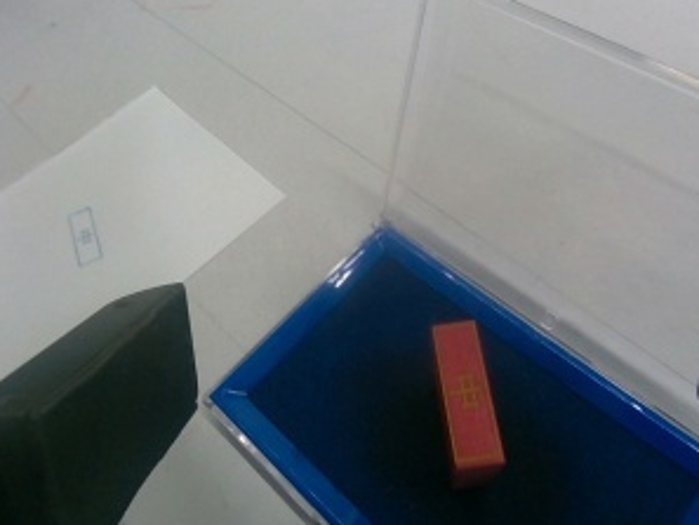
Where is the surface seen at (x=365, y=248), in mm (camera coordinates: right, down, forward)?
(6, -5, 180)

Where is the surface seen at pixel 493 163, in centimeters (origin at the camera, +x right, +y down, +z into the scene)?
(6.0, -4.2, 21.0)

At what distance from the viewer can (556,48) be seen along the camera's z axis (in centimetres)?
23.8

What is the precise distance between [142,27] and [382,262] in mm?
217

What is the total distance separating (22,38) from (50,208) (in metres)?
0.135

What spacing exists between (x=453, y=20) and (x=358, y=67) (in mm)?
57

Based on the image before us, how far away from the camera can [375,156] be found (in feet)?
0.732

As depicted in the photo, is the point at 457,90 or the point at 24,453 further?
the point at 457,90

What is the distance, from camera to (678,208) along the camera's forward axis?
0.608 feet

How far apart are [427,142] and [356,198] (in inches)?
1.64

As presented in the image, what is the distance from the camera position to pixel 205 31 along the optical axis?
286mm

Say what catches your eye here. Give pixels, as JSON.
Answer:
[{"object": "clear case", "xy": [288, 342]}]

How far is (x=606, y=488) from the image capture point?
0.430 ft

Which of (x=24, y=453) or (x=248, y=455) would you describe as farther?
(x=248, y=455)

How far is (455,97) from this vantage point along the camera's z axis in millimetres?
233

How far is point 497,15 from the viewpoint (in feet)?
0.844

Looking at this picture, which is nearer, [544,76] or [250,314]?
[250,314]

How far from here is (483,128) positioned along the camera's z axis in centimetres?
22.1
